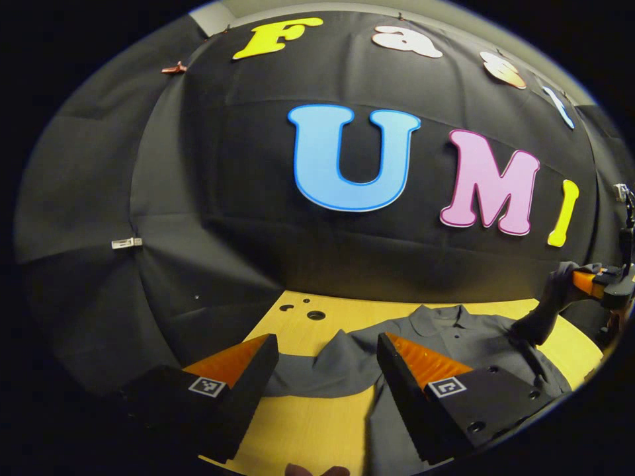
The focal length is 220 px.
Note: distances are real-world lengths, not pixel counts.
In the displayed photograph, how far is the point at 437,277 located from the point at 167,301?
2.636 ft

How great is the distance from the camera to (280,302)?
0.598 meters

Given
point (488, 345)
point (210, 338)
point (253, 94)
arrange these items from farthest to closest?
point (210, 338), point (253, 94), point (488, 345)

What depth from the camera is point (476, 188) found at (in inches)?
17.17

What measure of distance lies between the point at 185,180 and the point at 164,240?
20.5cm

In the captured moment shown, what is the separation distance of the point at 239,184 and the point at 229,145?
13.1 centimetres

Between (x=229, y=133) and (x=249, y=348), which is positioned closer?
(x=249, y=348)

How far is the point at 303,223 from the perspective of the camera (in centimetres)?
54.2

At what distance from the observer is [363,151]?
0.466m

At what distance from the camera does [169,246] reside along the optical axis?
497 millimetres

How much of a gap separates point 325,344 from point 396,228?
14.39 inches

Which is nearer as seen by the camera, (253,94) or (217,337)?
(253,94)

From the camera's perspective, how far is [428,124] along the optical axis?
41.5 centimetres

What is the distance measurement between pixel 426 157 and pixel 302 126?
32.2cm

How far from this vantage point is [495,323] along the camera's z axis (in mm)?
434

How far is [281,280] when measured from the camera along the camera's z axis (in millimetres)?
631

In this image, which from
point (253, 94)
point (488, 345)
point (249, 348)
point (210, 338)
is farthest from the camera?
point (210, 338)

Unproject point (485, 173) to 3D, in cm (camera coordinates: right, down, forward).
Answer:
(45.4, -20.6, 41.6)

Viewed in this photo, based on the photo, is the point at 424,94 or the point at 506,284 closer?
the point at 424,94

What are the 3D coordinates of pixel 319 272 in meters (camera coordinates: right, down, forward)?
(0.004, 0.113, 0.601)

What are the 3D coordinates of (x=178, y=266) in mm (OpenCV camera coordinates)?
(-401, 88, 512)

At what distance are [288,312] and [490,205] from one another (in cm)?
66.6

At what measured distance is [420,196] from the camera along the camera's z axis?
1.577 ft
